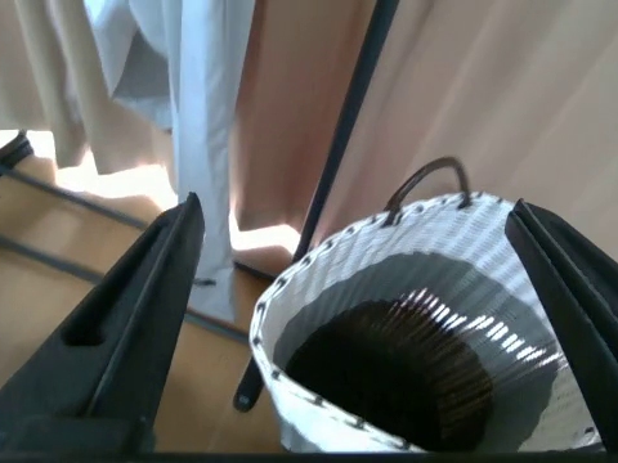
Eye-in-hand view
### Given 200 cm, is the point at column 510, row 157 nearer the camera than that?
yes

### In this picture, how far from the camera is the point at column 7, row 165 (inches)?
The point at column 7, row 165 sits about 38 in away.

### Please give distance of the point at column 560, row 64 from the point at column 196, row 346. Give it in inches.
It's about 30 in.

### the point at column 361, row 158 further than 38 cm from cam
yes

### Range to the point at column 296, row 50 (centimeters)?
The camera is 64 cm from the point at column 296, row 50.

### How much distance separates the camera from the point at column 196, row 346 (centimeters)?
It's about 82 cm away.

